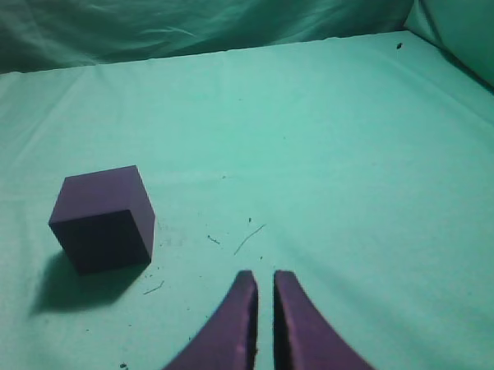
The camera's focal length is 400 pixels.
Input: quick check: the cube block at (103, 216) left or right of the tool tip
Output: left
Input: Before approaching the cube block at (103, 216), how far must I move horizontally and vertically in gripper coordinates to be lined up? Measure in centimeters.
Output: left by 10.1, then down by 5.7
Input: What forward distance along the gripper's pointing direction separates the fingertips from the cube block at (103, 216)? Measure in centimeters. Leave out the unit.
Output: 13.6
